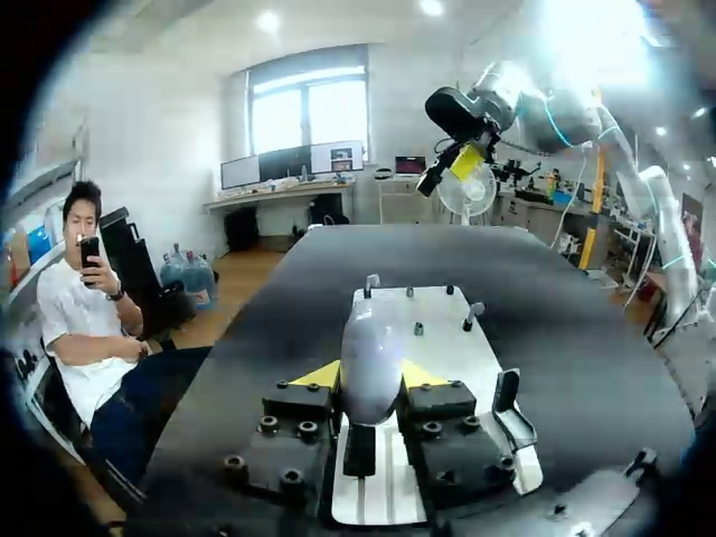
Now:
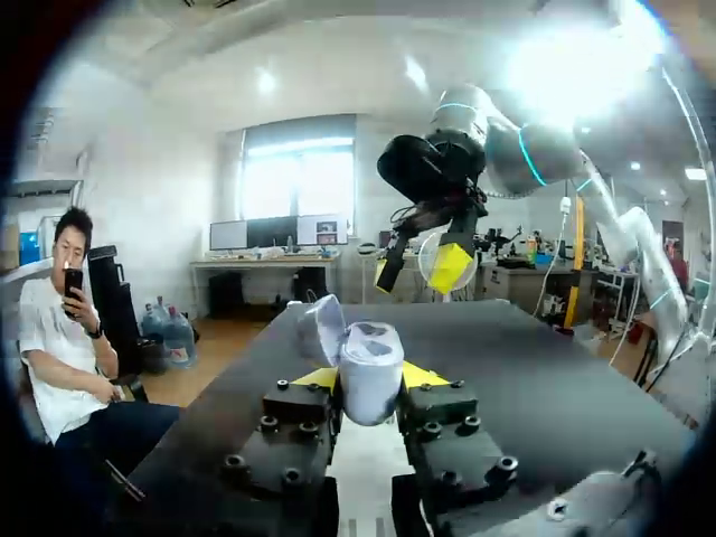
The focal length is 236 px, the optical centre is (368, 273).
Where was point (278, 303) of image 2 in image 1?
[294, 234]
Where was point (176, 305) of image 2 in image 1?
[193, 249]
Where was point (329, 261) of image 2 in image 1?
[345, 187]
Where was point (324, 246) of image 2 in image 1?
[340, 173]
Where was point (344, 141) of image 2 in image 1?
[355, 70]
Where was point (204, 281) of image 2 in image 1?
[219, 220]
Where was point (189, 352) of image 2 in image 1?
[210, 293]
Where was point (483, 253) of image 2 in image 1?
[502, 183]
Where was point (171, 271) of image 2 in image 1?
[185, 216]
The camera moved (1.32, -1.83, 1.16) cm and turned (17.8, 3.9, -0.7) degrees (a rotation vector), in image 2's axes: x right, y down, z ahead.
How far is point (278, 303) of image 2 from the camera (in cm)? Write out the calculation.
Match in image 1: (294, 234)
Lens distortion: small
With the camera's turn undone = (294, 234) rotated by (-17.8, -3.9, 0.7) degrees = (276, 307)
Disparity in y = 307 − 303 = 4 px, too small to triangulate
Estimated depth ≈ 281.4 cm
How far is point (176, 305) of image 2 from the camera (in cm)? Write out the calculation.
Match in image 1: (193, 249)
Lens distortion: too large to triangulate
Estimated depth ≈ 188.3 cm
